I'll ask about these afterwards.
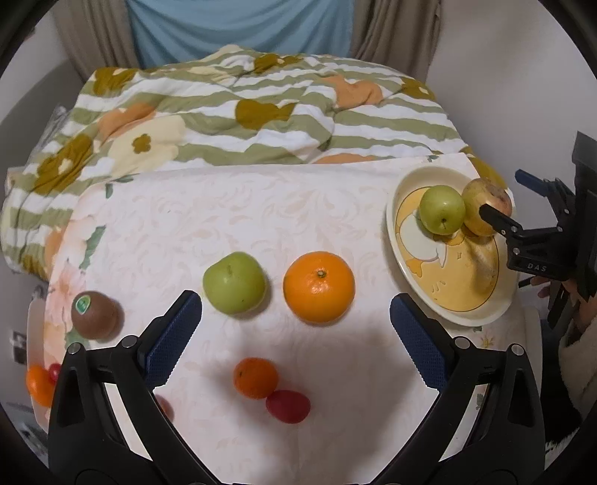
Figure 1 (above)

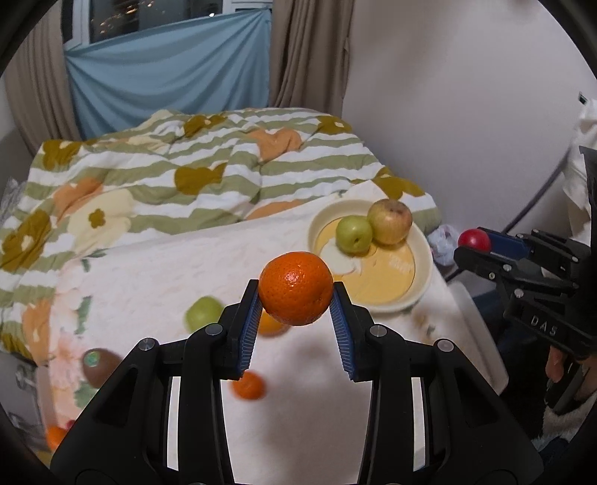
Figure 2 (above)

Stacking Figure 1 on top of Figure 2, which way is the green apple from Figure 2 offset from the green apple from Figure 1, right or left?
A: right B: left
A
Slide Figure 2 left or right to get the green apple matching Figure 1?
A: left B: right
A
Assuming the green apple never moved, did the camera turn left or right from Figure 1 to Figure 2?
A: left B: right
A
